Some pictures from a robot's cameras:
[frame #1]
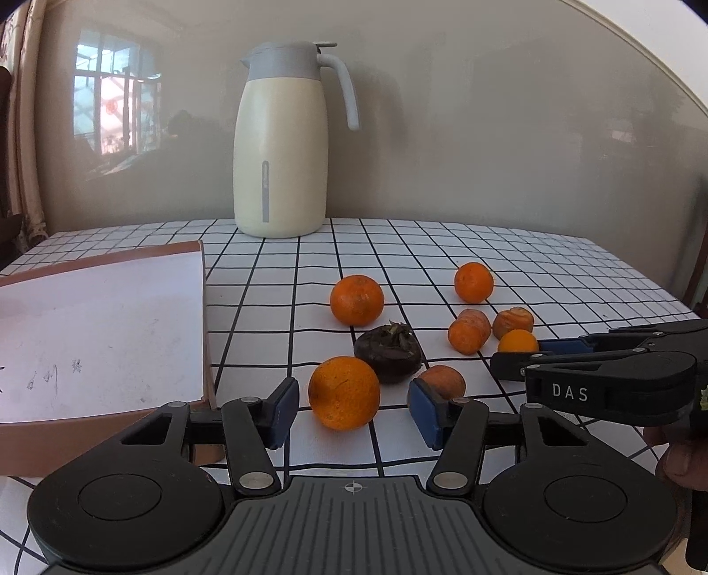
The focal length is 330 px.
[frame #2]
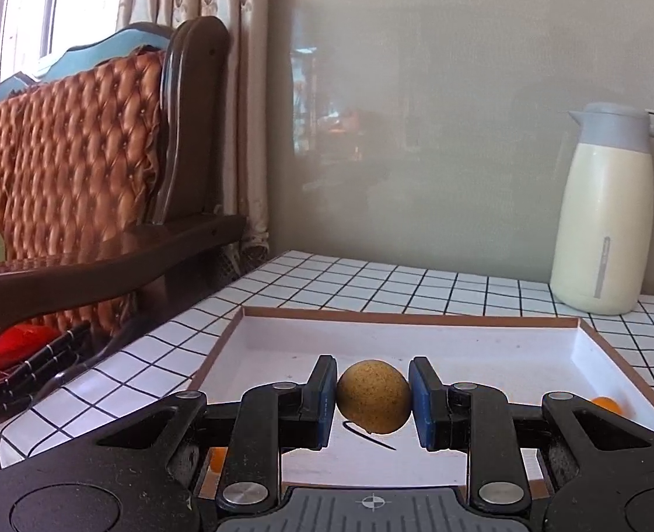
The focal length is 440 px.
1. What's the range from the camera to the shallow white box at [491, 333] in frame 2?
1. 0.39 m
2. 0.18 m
1. 0.39 m
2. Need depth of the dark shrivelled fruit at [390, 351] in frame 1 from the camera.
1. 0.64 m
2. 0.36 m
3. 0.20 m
3. 0.20 m
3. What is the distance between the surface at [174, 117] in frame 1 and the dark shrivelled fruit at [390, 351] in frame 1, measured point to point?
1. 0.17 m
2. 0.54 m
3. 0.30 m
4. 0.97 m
2. 0.54 m
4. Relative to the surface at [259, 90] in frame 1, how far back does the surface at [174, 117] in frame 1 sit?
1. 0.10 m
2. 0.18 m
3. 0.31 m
1. 0.10 m
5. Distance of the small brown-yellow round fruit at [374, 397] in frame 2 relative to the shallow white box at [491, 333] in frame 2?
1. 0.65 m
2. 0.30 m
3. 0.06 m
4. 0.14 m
2. 0.30 m
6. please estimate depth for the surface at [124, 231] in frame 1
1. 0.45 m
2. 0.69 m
1. 0.45 m
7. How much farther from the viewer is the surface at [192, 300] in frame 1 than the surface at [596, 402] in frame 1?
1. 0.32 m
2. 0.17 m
2. 0.17 m
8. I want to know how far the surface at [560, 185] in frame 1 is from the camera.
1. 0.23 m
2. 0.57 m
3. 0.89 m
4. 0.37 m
2. 0.57 m
